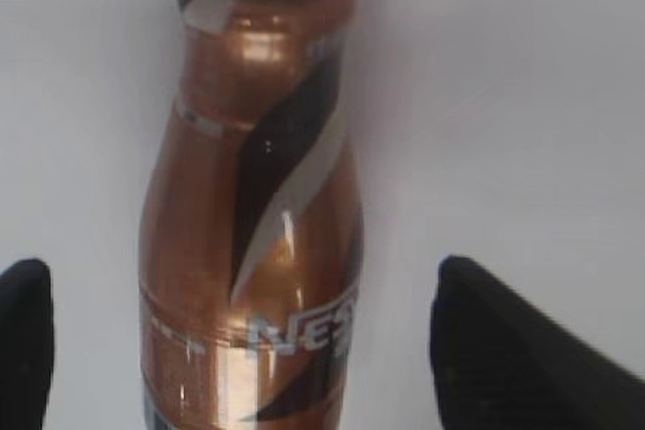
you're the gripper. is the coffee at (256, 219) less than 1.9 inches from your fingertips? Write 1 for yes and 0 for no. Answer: 1
